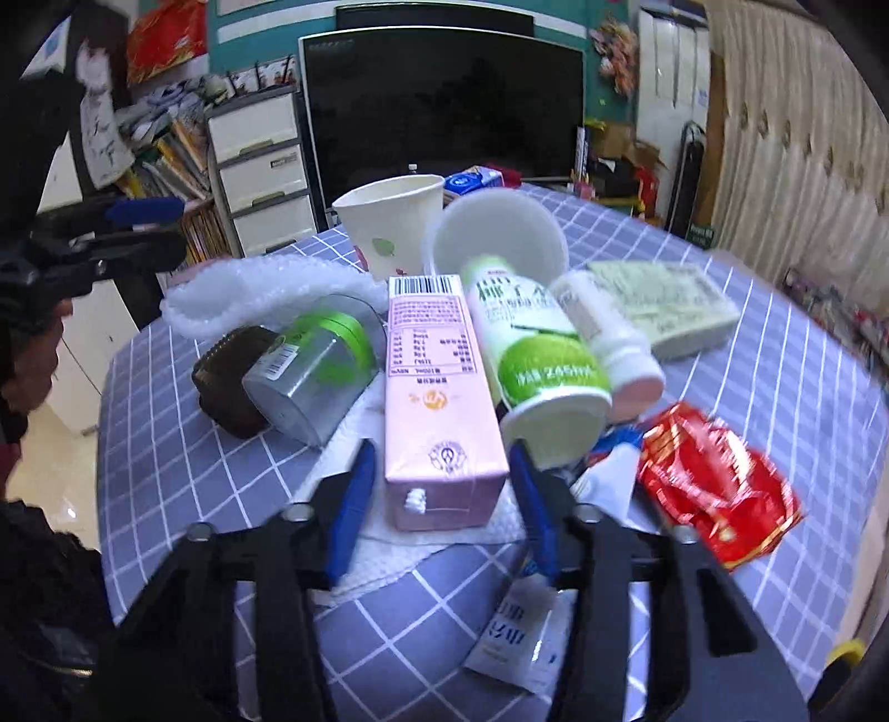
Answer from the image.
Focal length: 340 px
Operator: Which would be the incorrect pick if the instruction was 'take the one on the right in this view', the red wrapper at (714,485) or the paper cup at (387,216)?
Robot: the paper cup
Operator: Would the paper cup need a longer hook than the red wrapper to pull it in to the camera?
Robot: yes
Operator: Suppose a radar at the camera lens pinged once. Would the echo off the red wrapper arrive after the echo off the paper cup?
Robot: no
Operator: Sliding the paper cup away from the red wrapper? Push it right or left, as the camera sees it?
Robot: left
